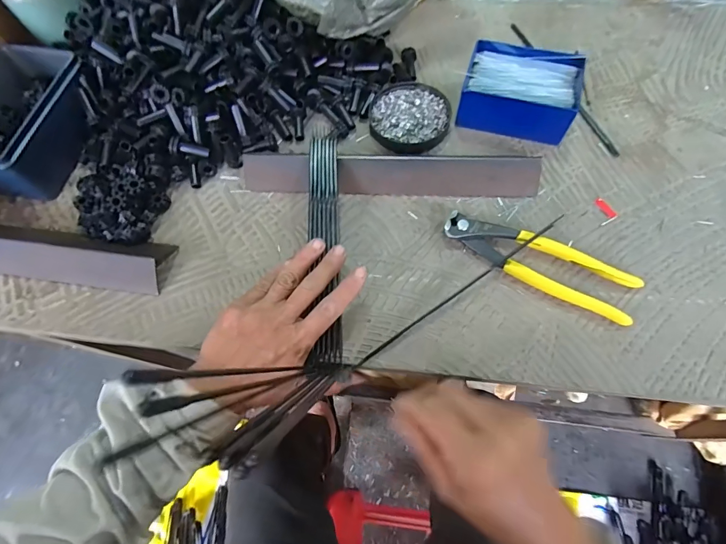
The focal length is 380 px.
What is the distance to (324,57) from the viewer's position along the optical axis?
416 millimetres

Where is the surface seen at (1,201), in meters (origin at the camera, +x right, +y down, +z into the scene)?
(-0.384, -0.075, 0.403)

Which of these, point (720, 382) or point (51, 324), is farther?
point (51, 324)

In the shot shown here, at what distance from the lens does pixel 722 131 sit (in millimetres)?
387

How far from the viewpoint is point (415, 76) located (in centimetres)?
43.1

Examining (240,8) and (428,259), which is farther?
(240,8)

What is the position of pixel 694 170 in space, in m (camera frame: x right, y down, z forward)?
(0.325, -0.100, 0.368)

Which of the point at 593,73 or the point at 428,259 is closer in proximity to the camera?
the point at 428,259

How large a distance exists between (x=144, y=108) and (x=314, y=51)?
0.622ft

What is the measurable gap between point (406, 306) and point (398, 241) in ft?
0.21

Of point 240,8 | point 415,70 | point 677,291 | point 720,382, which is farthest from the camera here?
point 415,70

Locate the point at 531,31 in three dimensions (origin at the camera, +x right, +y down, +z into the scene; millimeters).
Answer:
(208, -297, 465)

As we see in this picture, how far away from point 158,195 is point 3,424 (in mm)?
1307

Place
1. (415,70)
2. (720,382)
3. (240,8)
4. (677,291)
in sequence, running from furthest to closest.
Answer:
(415,70)
(240,8)
(677,291)
(720,382)

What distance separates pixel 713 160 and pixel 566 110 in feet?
0.53

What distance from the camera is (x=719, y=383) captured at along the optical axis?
0.29 m

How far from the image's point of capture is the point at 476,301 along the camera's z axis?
323mm

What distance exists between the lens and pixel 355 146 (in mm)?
399

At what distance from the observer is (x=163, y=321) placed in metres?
0.34

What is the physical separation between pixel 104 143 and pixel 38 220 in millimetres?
104

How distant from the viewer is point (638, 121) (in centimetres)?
39.4

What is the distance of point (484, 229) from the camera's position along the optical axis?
13.29 inches

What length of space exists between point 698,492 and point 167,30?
1.40 meters
